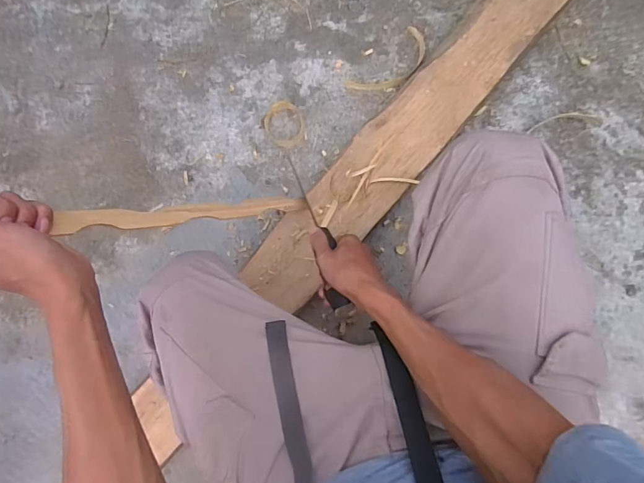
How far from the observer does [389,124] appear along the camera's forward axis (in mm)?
668

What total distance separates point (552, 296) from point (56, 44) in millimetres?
947

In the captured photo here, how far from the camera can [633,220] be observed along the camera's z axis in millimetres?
688

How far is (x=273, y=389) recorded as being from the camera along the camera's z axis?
1.514 ft

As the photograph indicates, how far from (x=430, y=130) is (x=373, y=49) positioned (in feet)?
0.657

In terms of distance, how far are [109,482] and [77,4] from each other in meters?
0.885

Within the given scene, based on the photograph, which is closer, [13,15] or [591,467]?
[591,467]

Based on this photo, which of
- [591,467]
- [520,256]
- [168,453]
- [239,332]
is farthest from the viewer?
[168,453]

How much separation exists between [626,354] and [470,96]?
0.460m

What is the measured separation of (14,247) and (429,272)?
384mm

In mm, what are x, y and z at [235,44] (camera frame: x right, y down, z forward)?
(-164, -369, 753)

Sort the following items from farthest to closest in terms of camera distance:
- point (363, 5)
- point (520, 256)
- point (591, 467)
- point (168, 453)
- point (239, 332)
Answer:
point (363, 5), point (168, 453), point (239, 332), point (520, 256), point (591, 467)

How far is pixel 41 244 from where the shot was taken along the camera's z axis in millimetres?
296

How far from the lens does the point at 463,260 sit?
434 mm

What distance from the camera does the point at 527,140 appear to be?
1.436ft

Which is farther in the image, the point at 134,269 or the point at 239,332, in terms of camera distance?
the point at 134,269

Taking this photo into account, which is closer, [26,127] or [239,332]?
[239,332]

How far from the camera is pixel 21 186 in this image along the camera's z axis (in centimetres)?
77.0

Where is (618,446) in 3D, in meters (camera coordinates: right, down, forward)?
(0.180, 0.125, 0.272)

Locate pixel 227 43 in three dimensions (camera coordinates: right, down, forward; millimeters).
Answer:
(-180, -373, 755)

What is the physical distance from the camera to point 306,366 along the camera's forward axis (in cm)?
46.7

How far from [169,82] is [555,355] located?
2.429 feet

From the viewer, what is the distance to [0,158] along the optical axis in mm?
774
